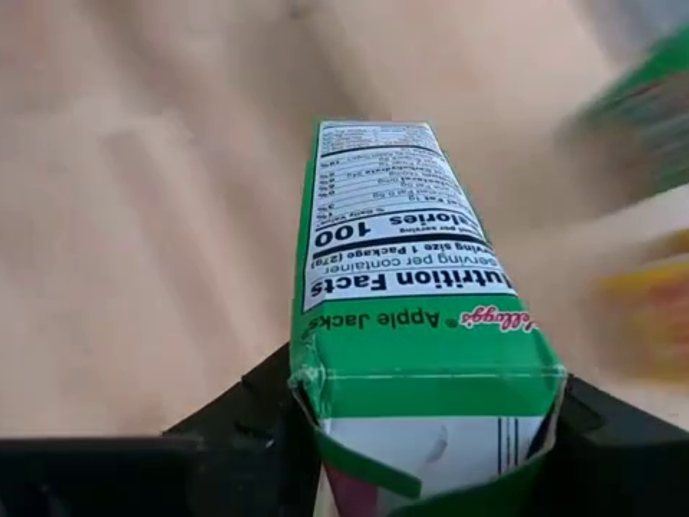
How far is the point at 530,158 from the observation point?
1.085ft

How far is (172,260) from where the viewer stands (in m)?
0.362

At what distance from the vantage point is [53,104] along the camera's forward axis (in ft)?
1.249

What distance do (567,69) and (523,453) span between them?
0.356 m

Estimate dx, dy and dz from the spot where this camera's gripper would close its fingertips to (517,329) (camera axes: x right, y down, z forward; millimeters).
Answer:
(12, -9, -43)

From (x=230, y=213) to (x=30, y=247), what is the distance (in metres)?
0.155

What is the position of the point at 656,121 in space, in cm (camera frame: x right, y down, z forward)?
(18.0, -7.9, 26.3)

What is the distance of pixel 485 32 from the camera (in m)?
0.346

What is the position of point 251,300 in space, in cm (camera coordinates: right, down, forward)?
(-7.0, 3.2, 35.8)

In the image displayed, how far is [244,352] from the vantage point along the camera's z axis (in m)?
0.352

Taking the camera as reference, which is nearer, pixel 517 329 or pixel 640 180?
pixel 517 329

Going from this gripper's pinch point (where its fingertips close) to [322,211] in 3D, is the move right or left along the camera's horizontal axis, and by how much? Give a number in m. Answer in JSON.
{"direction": "left", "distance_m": 0.017}

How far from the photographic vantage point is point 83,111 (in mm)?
380

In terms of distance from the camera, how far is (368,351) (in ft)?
0.210

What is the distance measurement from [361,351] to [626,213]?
1.082 feet

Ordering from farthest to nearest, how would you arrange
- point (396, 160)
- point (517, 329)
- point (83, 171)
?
1. point (83, 171)
2. point (396, 160)
3. point (517, 329)

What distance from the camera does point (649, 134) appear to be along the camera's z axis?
271mm

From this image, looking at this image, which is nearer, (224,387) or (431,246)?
(431,246)

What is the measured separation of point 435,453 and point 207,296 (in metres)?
0.318

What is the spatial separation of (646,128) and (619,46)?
117 mm

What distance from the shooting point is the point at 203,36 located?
0.393 metres

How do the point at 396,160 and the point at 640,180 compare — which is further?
the point at 640,180

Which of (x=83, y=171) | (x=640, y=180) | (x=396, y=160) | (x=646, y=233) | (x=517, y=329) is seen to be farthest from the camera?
(x=83, y=171)

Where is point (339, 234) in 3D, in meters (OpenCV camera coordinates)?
(-0.001, -0.004, 0.087)

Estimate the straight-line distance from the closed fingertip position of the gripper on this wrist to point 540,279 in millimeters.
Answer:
241

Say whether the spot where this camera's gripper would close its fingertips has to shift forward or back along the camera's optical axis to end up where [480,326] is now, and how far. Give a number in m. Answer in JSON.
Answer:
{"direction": "back", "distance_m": 0.043}

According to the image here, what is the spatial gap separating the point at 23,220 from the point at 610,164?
0.444 meters
